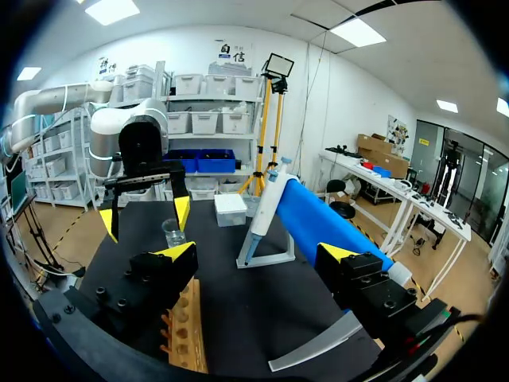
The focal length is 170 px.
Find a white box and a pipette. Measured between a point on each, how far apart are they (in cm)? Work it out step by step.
White box: pixel (231, 210), depth ≈ 56.2 cm
Pipette: pixel (260, 222), depth ≈ 29.0 cm
Difference across the image ≈ 9.5 cm
Depth difference = 56.2 - 29.0 = 27.2 cm
Straight-line distance = sqrt(difference across the image^2 + depth difference^2) = sqrt(9.5^2 + 27.2^2) = 28.8 cm
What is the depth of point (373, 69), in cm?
210.9
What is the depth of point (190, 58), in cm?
165.5
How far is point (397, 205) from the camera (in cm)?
258.1
